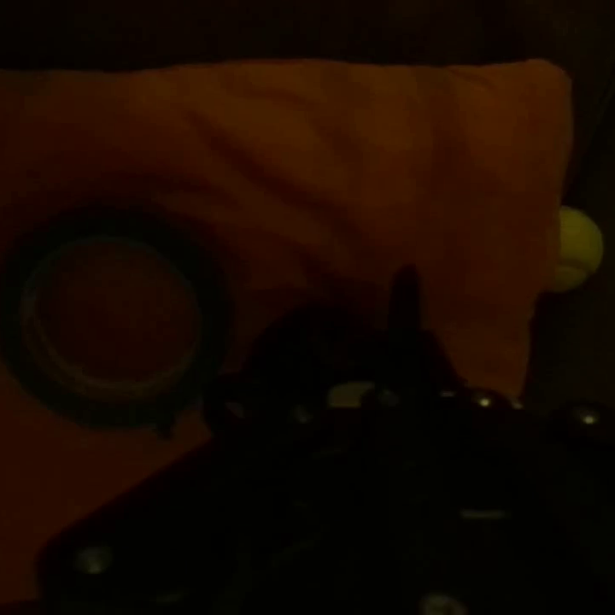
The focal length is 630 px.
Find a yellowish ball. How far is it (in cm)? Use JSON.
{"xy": [581, 250], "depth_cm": 41.5}
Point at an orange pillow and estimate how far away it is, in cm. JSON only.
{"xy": [279, 127], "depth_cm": 29.9}
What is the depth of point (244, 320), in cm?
31.1
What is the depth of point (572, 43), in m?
0.38
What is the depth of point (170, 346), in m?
0.30
